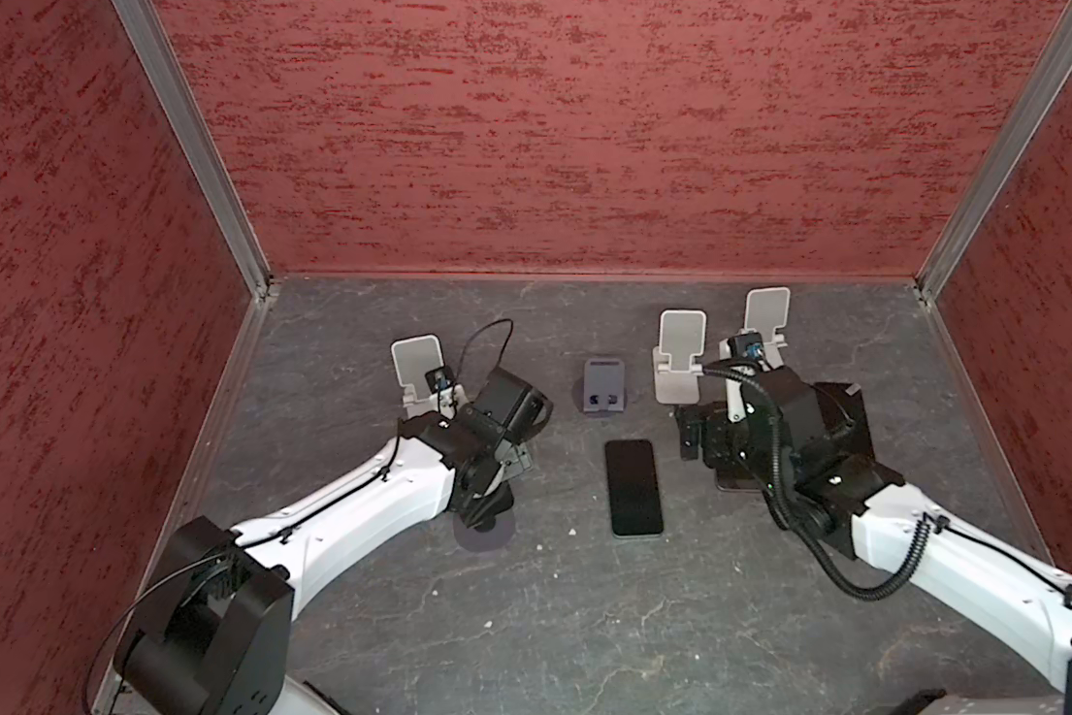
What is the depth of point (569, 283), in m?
1.236
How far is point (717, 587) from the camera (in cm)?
89.5
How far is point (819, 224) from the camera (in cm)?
117.5
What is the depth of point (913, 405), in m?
1.074
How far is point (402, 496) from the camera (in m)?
0.555
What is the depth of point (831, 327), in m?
1.175
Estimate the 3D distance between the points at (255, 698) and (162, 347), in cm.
69.9
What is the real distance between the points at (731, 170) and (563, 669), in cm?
74.8
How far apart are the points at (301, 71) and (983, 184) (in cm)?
102.3
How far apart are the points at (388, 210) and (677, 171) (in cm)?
47.1
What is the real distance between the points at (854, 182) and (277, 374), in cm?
95.8
